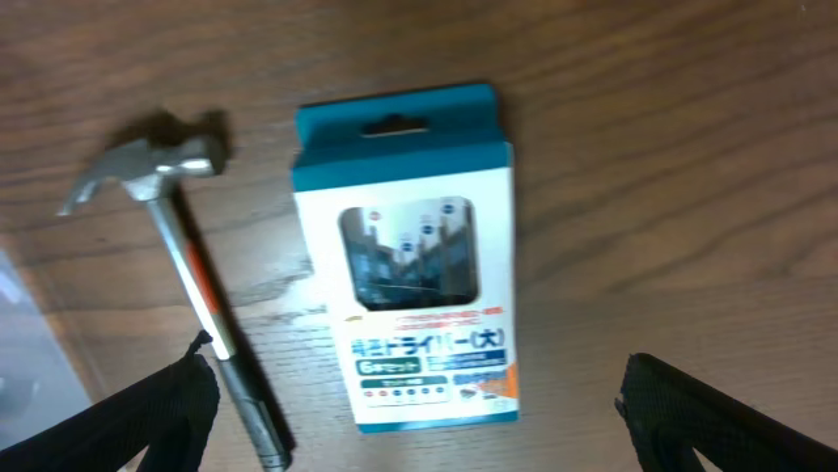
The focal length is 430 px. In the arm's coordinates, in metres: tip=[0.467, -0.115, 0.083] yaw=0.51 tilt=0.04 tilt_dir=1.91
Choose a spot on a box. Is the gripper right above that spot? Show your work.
Box: pixel (402, 171)
Where the gripper would land: (414, 242)
Error right in the image ≈ -0.004 m
Error up in the image ≈ 0.033 m
Image right, in the arm's axes = (cos(yaw), sin(yaw)) = (cos(0.51), sin(0.51)) = (0.873, 0.488)
Image up, in the arm's axes = (-sin(yaw), cos(yaw)) = (-0.488, 0.873)
Move = error right × image right + error up × image up = -0.004 × (0.873, 0.488) + 0.033 × (-0.488, 0.873) = (-0.020, 0.027) m
Goal = tip + move = (0.467, -0.115) + (-0.020, 0.027) = (0.447, -0.088) m
Length of the move = √((-0.020)² + 0.027²) = 0.034 m
Lined up (within 0.02 m)? 0.034 ≥ 0.02, so no
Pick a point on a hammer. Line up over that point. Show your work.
Hammer: pixel (147, 165)
Where the gripper would land: (414, 242)
Error right in the image ≈ -0.097 m
Error up in the image ≈ 0.033 m
Image right, in the arm's axes = (cos(yaw), sin(yaw)) = (cos(0.51), sin(0.51)) = (0.873, 0.488)
Image up, in the arm's axes = (-sin(yaw), cos(yaw)) = (-0.488, 0.873)
Move = error right × image right + error up × image up = -0.097 × (0.873, 0.488) + 0.033 × (-0.488, 0.873) = (-0.101, -0.019) m
Goal = tip + move = (0.467, -0.115) + (-0.101, -0.019) = (0.366, -0.134) m
Length of the move = √((-0.101)² + (-0.019)²) = 0.103 m
Already lined up (within 0.02 m)? 0.103 ≥ 0.02, so no
